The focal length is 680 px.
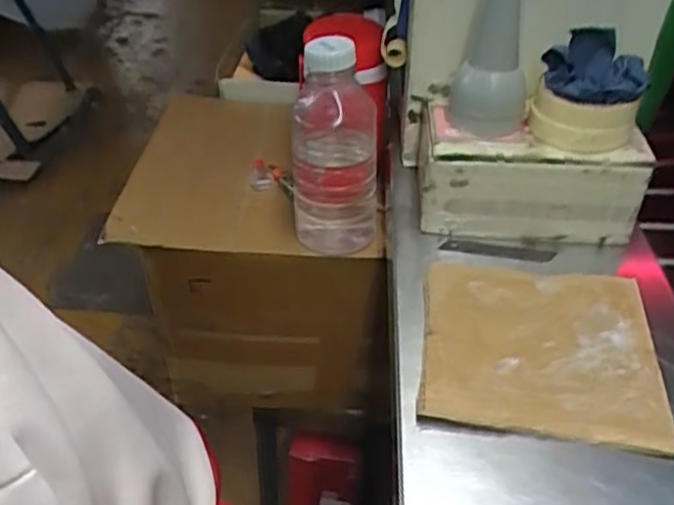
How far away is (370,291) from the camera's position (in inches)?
30.74

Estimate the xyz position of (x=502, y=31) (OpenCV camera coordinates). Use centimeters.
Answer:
(14.5, -19.5, 60.1)

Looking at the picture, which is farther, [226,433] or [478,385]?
[226,433]

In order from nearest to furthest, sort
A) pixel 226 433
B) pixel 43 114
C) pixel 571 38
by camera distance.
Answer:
pixel 571 38 < pixel 226 433 < pixel 43 114

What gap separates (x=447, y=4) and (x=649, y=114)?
0.783 ft

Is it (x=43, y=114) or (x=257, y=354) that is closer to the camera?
(x=257, y=354)

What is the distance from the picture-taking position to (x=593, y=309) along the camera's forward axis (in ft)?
1.83

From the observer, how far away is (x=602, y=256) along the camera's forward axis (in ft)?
2.13

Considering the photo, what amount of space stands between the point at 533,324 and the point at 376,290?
10.35 inches

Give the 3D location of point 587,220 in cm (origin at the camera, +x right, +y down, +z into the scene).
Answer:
(22.9, -2.9, 62.5)

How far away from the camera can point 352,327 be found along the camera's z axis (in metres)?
0.82

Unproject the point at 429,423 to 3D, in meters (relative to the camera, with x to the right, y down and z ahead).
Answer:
(0.065, 0.120, 0.478)

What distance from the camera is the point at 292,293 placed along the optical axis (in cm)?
80.2

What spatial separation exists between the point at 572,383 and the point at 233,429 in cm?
101.1

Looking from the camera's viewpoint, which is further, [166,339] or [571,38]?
[166,339]

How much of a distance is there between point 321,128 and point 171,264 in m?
0.25

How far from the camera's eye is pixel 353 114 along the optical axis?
697 mm

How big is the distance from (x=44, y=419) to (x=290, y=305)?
62.6cm

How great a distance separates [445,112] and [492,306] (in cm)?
21.9

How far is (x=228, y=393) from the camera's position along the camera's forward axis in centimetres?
92.9

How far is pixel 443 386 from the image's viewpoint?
49.1 centimetres

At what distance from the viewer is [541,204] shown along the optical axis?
61.7 cm

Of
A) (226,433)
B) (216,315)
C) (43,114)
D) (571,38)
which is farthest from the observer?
(43,114)
